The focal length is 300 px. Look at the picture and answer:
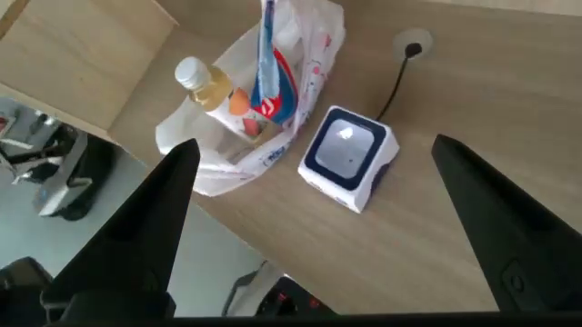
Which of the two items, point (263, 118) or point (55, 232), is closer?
point (263, 118)

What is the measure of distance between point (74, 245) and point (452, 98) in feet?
7.019

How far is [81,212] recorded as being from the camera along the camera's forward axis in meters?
1.816

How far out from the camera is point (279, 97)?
43.4 cm

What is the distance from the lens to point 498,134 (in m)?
0.373

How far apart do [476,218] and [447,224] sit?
1.000 ft

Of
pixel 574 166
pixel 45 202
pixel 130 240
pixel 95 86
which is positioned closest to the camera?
pixel 130 240

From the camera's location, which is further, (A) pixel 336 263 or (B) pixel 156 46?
(B) pixel 156 46

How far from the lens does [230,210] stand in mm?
482

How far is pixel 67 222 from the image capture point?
1.888m

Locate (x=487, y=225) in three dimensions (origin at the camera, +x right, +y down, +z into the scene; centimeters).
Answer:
(5.9, 1.9, 8.7)

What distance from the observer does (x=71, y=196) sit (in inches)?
67.71

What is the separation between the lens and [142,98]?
2.235 feet

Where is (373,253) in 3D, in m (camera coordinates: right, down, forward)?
(0.107, 0.118, 0.380)

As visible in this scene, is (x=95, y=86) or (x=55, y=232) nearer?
(x=95, y=86)

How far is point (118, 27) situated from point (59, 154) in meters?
1.532

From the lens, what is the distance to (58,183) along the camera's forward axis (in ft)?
5.585

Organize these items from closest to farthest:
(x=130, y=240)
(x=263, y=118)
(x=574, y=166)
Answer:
(x=130, y=240)
(x=574, y=166)
(x=263, y=118)

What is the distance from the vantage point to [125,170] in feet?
6.058

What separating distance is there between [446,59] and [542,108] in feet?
0.449

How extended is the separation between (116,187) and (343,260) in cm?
182.7

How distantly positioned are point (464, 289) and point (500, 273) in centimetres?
30.8

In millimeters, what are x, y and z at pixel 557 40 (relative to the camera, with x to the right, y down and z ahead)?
(349, -158, 385)
